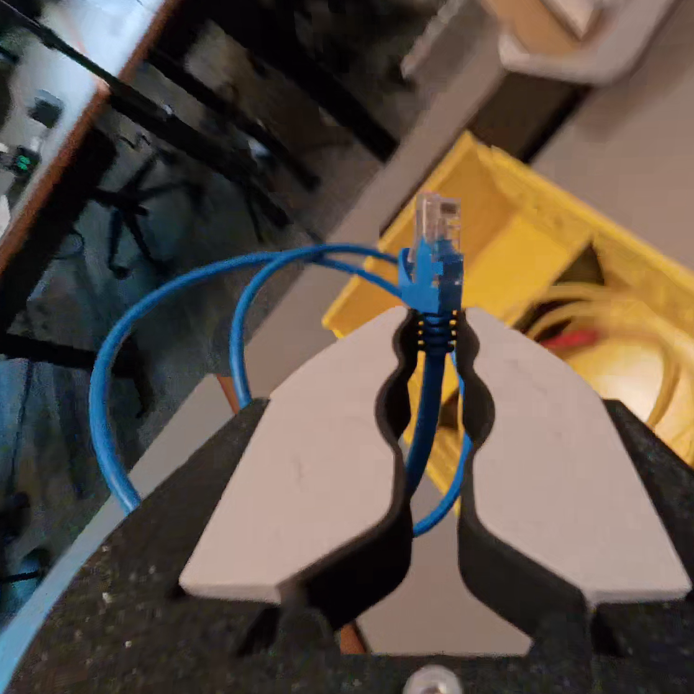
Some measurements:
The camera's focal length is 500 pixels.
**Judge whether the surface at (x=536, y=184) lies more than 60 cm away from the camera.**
No

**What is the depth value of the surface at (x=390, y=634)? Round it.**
46 cm

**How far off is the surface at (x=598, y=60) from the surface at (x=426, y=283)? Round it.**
48 cm

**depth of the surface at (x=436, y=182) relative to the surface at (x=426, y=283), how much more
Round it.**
30 cm

